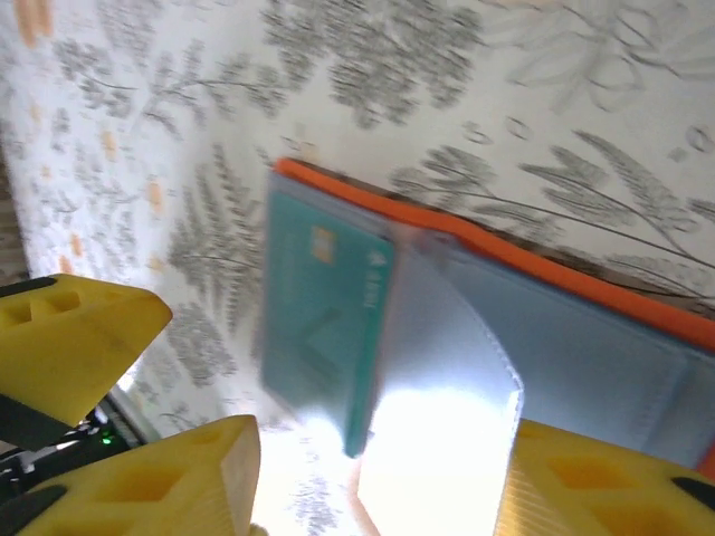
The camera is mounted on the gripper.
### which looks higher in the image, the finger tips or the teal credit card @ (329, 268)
the teal credit card @ (329, 268)

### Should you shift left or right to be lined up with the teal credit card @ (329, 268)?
left

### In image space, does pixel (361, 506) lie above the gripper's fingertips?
no

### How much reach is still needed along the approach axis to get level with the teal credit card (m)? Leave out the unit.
0.055

